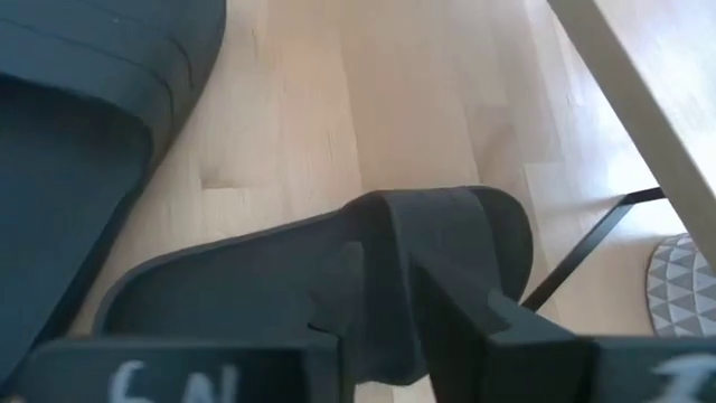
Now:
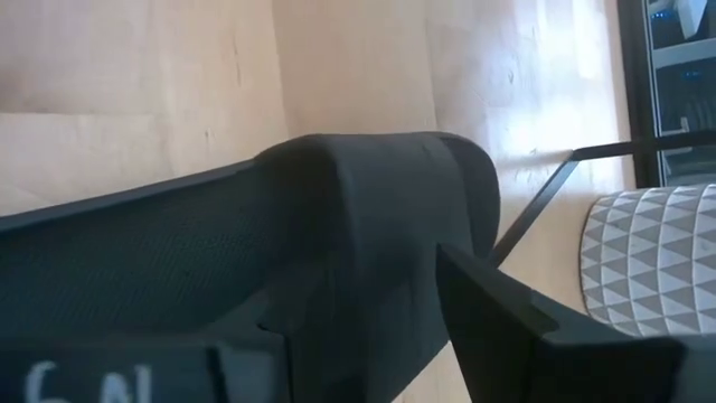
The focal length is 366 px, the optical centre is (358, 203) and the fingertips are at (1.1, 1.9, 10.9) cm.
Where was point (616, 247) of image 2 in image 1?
[682, 285]
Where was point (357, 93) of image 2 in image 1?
[412, 160]
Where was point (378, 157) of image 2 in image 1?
[421, 202]
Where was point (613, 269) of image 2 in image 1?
[681, 306]
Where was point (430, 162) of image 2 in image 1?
[457, 209]
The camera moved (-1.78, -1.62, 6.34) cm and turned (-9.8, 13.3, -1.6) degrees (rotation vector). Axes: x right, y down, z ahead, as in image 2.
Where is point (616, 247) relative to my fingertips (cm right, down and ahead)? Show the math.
Match in image 1: (682, 285)
Lens distortion: small
Corrected for the turn = (682, 285) rotated by (9.8, -13.3, 1.6) degrees = (548, 220)
Disparity in x = 548 - 616 = -68 px
Pixels from centre = 548 - 358 = 190 px
Depth = (focal length * move right - pixels from centre * move ahead) / disparity = (366 * (-1.78) - 190 * 6.34) / (-68) = (-651.48 - 1204.6) / (-68) = -1856.08 / (-68) = 27.3 cm
Right of the camera: about 19.6 cm
Down from the camera: about 3.4 cm
From the fingertips = (right, down, depth) - fingertips = (19.6, 3.4, 27.3) - (1.1, 1.9, 10.9) = (18.5, 1.5, 16.4) cm
Between the fingers? no
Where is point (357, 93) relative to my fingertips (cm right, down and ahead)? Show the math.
Match in image 1: (412, 160)
Lens distortion: small
Corrected for the turn = (412, 160) rotated by (9.8, -13.3, 1.6) degrees = (329, 95)
Disparity in x = 329 - 357 = -28 px
Pixels from centre = 329 - 358 = -29 px
Depth = (focal length * move right - pixels from centre * move ahead) / disparity = (366 * (-1.78) - (-29) * 6.34) / (-28) = (-651.48 - (-183.86)) / (-28) = -467.62 / (-28) = 16.7 cm
Right of the camera = (x - centre x) * depth / focal length = (357 - 358) * 16.7 / 366 = 0.0 cm
Down from the camera = (y - centre y) * depth / focal length = (93 - 203) * 16.7 / 366 = -5.0 cm
From the fingertips = (right, down, depth) - fingertips = (0.0, -5.0, 16.7) - (1.1, 1.9, 10.9) = (-1.1, -6.9, 5.8) cm
Between the fingers? no
